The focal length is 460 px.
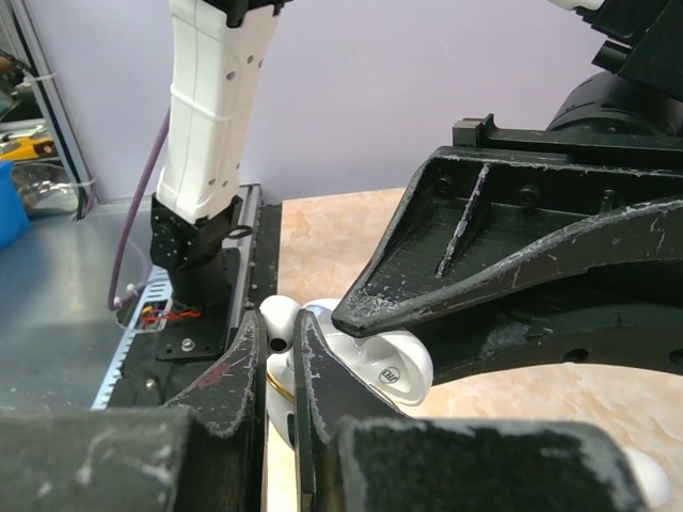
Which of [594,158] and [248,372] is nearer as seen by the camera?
[248,372]

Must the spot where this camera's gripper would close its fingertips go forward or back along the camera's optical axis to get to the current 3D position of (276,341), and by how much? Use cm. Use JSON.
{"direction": "back", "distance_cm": 2.0}

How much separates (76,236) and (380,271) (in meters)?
0.681

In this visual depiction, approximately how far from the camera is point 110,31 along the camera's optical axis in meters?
0.640

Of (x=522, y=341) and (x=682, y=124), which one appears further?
(x=682, y=124)

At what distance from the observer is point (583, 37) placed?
70.3 cm

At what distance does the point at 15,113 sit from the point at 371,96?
3.736 ft

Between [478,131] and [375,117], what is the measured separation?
1.955 ft

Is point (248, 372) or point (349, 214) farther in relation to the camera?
point (349, 214)

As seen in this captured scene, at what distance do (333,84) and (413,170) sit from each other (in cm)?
19.9

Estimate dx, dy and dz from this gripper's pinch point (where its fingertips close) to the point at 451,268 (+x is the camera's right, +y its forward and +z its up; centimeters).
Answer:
(5.3, 0.5, 1.8)

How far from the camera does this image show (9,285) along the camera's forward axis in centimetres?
58.0

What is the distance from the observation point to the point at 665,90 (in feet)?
0.629

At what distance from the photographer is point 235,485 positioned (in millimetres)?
51

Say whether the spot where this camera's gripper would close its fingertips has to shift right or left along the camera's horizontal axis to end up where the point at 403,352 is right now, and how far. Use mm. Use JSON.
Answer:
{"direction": "right", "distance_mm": 36}

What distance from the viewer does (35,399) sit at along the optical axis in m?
0.416

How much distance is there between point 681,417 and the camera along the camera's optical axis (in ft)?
1.250

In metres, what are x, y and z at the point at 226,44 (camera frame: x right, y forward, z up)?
(-0.078, 0.306, 0.144)

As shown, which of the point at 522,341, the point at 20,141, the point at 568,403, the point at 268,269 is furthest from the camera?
the point at 20,141

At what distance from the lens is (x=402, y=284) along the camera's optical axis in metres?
0.149

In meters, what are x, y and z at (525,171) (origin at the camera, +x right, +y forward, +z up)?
(0.062, 0.164, 0.029)

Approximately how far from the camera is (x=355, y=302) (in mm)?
145

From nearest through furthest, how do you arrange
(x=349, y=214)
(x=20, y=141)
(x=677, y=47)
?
(x=677, y=47) < (x=349, y=214) < (x=20, y=141)

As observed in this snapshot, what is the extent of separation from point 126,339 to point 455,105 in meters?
0.590

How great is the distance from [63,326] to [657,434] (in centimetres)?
58.1

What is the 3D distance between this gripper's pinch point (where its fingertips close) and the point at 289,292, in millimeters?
399

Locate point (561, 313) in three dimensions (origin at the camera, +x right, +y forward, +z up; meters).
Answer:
(0.077, 0.169, -0.020)
